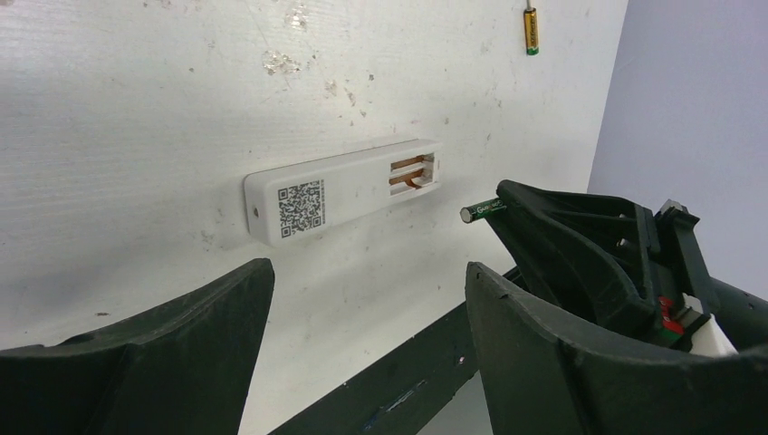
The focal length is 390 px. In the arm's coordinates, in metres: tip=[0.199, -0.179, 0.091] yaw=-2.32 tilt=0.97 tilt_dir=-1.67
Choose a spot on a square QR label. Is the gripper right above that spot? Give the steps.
Square QR label: at (302, 197)
Spot straight below the gripper: (271, 226)
Error right in the image ≈ 0.019 m
Error up in the image ≈ 0.010 m
Image right, in the arm's axes = (cos(yaw), sin(yaw)) = (cos(-2.32), sin(-2.32)) = (-0.681, -0.732)
Image up, in the arm's axes = (-sin(yaw), cos(yaw)) = (0.732, -0.681)
Move = error right × image right + error up × image up = 0.019 × (-0.681, -0.732) + 0.010 × (0.732, -0.681) = (-0.006, -0.021) m
Target = tip + move = (0.199, -0.179) + (-0.006, -0.021) = (0.193, -0.200) m
Length of the move = √((-0.006)² + (-0.021)²) = 0.022 m
Lined up (within 0.02 m)? 0.022 ≥ 0.02, so no
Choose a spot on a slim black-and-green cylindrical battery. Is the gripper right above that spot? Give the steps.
Slim black-and-green cylindrical battery: at (475, 212)
Spot straight below the gripper: (271, 226)
Error right in the image ≈ 0.109 m
Error up in the image ≈ -0.011 m (as if seen from straight overhead; perspective puts the point's pixel above the landing spot)
Image right, in the arm's axes = (cos(yaw), sin(yaw)) = (cos(-2.32), sin(-2.32)) = (-0.681, -0.732)
Image up, in the arm's axes = (-sin(yaw), cos(yaw)) = (0.732, -0.681)
Move = error right × image right + error up × image up = 0.109 × (-0.681, -0.732) + (-0.011) × (0.732, -0.681) = (-0.082, -0.072) m
Target = tip + move = (0.199, -0.179) + (-0.082, -0.072) = (0.117, -0.251) m
Length of the move = √((-0.082)² + (-0.072)²) = 0.109 m
Lined up (within 0.02 m)? 0.109 ≥ 0.02, so no
